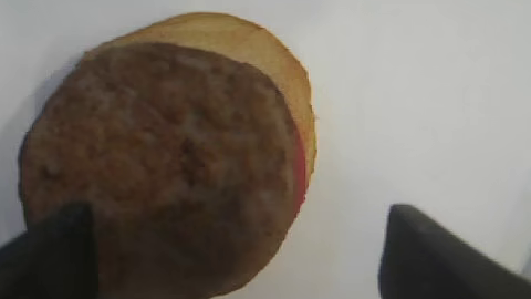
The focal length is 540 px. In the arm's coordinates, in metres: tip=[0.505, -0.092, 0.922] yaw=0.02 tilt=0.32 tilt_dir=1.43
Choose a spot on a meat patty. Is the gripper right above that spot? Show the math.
Meat patty: pixel (163, 172)
Spot straight below the gripper: (232, 201)
Error right in the image: about -0.022 m
Error up in the image: about 0.009 m
Image right, in the arm's axes = (cos(yaw), sin(yaw)) = (cos(0.02), sin(0.02)) = (1.000, 0.020)
Image up, in the arm's axes = (-sin(yaw), cos(yaw)) = (-0.020, 1.000)
Move = error right * image right + error up * image up = -0.022 * (1.000, 0.020) + 0.009 * (-0.020, 1.000) = (-0.022, 0.009) m
Target = tip + move = (0.505, -0.092) + (-0.022, 0.009) = (0.483, -0.083) m
Distance to move = sqrt((-0.022)^2 + 0.009^2) = 0.024 m
Lined up (within 0.02 m)? 0.024 >= 0.02, so no
